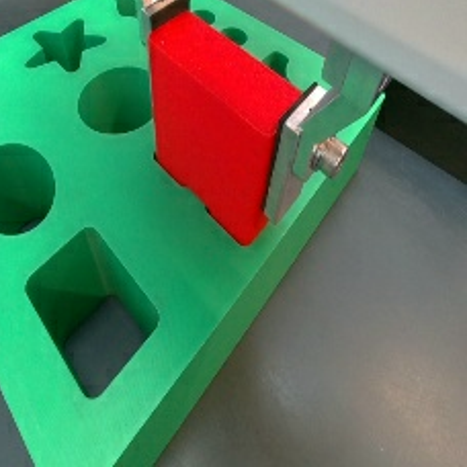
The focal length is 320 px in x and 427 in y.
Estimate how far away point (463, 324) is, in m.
0.18
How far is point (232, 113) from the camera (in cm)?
11.5
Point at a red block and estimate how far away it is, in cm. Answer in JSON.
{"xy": [218, 111], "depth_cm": 11.9}
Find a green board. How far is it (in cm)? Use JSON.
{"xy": [58, 205], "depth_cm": 15.7}
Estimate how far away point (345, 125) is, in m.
0.10
